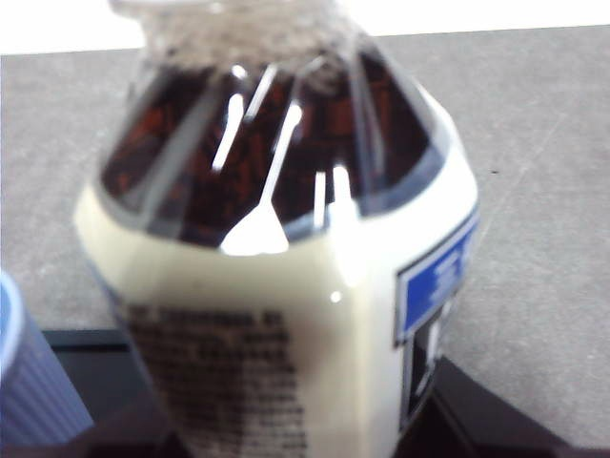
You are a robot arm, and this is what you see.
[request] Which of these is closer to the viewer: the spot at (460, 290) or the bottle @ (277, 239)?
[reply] bottle @ (277, 239)
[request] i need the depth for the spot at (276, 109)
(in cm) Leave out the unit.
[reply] 6.7
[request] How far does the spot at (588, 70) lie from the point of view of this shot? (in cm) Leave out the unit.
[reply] 45.1
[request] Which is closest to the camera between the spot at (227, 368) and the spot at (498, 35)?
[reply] spot at (227, 368)
